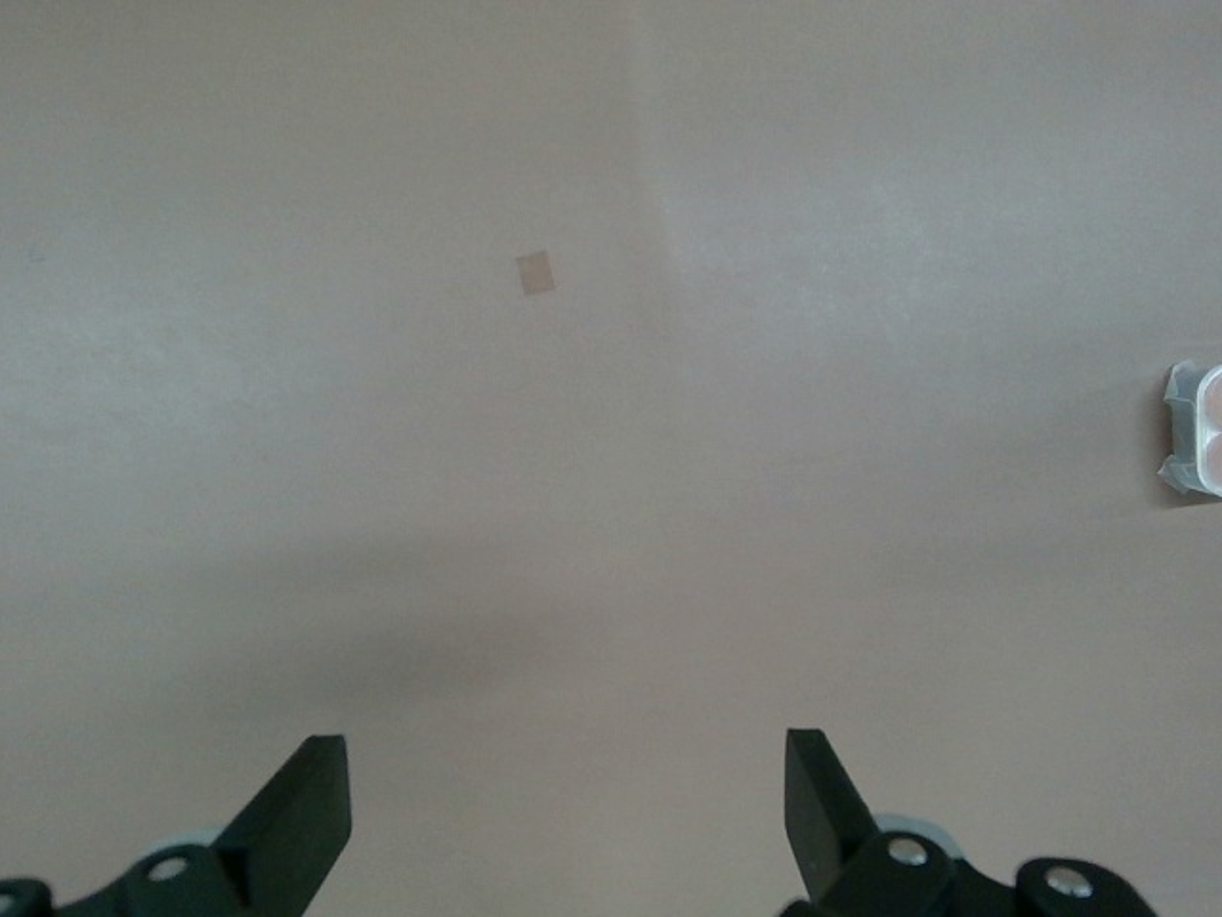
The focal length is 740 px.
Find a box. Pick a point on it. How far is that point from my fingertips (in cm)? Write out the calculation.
Where the fingertips would meet: at (570, 746), depth ≈ 16.4 cm
Box: at (1192, 432), depth ≈ 55.8 cm
Forward = object depth - fingertip depth = 55.8 - 16.4 = 39.4 cm
Right of the fingertips ≈ 44.8 cm
Down from the fingertips ≈ -8.8 cm
Straight-line distance = √(forward² + right² + down²) = √(39.4² + 44.8² + (-8.8)²) = 60.3 cm
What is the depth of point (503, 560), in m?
0.578
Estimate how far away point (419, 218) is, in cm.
54.9
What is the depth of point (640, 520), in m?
0.577
